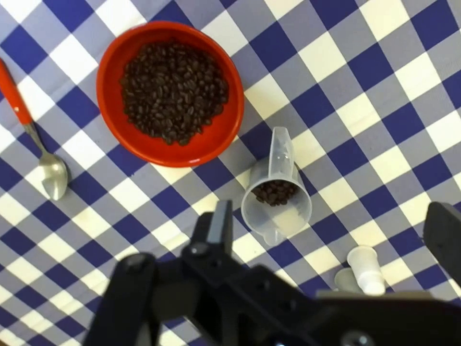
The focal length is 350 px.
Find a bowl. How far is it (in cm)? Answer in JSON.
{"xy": [208, 144], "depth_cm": 43.4}
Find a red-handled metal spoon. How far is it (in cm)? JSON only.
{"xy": [54, 181], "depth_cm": 47.9}
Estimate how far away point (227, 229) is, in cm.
13.2
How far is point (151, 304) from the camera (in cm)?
9.6
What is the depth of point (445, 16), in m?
0.394
